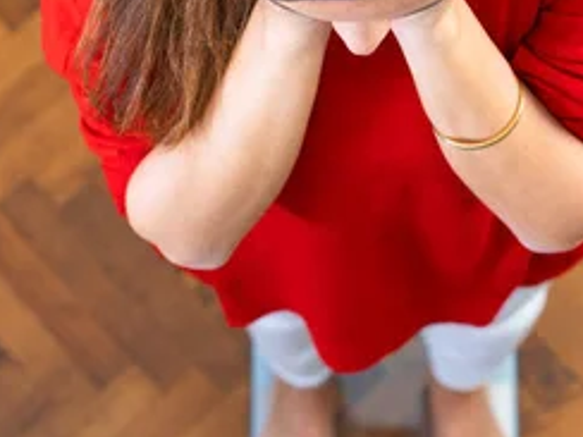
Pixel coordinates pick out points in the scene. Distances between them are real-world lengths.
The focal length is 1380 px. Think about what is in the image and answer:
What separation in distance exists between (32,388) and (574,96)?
936mm

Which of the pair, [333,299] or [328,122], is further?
[333,299]

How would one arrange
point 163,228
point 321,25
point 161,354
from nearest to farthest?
point 321,25, point 163,228, point 161,354

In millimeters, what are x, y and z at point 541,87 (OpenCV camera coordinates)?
(143, -75, 783)

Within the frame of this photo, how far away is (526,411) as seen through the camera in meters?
1.53

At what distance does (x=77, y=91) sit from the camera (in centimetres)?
79

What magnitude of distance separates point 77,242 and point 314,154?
2.61 feet

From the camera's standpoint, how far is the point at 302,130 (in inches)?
30.1

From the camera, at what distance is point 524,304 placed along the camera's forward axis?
3.70ft

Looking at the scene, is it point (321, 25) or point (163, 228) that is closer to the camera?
point (321, 25)

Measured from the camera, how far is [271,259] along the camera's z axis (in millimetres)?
956

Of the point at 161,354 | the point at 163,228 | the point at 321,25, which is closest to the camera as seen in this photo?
the point at 321,25

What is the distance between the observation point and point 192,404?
1550 millimetres

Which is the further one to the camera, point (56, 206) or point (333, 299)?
point (56, 206)

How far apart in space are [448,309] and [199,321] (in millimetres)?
560

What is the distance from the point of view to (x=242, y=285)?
1005 mm

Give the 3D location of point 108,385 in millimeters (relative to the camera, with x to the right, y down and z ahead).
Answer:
(-201, 183, 1555)

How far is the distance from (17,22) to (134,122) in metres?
0.86

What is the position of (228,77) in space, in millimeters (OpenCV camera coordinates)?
(-35, -77, 755)

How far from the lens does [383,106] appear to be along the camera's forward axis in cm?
79

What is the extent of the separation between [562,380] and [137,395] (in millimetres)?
469

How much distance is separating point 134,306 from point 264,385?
0.56 ft

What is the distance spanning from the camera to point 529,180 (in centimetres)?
79
